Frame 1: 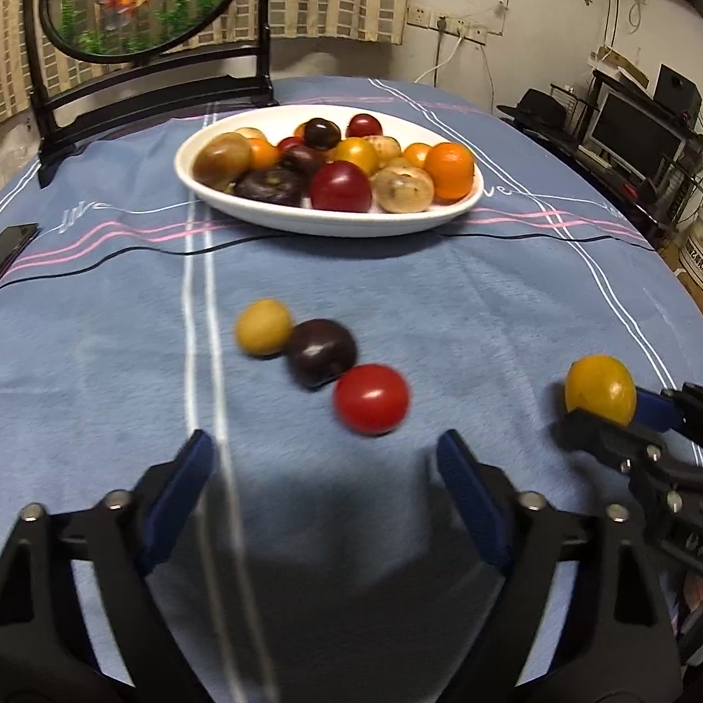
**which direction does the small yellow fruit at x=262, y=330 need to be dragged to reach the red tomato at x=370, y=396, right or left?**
right

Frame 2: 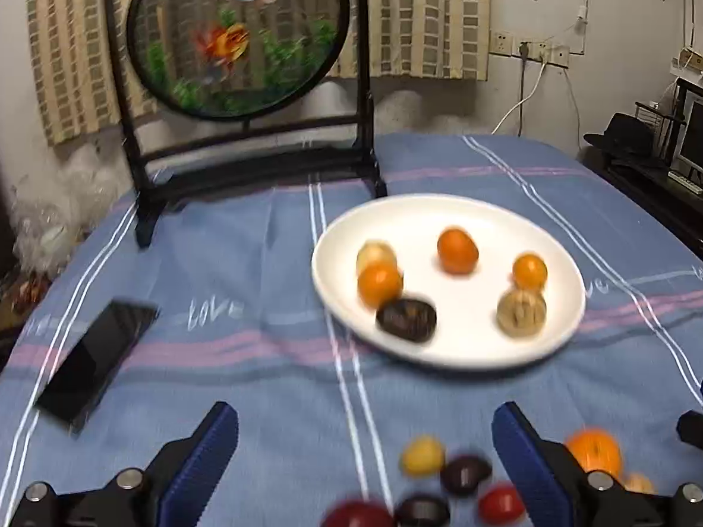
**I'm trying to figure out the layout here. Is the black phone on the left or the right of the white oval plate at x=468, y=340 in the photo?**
left

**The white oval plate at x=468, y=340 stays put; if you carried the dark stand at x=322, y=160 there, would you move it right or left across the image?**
right

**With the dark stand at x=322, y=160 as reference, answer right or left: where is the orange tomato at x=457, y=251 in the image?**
right

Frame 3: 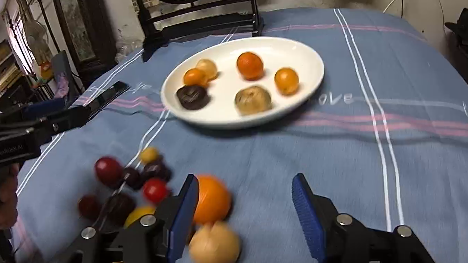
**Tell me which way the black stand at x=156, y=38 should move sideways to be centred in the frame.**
right

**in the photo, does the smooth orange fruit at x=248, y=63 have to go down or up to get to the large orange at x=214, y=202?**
down

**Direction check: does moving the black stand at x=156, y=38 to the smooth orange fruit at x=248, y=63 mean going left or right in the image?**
right

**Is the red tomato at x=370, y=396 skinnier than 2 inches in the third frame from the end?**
yes

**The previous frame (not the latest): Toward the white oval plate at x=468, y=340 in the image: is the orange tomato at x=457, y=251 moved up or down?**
down

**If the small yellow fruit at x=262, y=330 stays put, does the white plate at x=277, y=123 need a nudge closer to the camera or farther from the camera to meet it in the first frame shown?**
closer

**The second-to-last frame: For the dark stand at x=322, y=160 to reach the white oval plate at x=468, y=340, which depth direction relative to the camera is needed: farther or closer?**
closer

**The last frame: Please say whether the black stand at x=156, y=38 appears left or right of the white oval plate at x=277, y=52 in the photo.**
left

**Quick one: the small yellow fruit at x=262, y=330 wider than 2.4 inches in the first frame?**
no

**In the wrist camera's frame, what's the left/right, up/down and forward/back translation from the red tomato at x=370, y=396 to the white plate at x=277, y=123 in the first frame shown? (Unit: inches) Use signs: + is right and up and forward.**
(-2.7, +10.0, +6.8)

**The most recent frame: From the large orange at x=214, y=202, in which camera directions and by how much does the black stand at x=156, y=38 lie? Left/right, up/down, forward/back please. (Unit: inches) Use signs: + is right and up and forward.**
(-10.2, +13.3, +16.8)

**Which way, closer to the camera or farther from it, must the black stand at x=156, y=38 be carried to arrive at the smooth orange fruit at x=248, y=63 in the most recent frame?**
closer

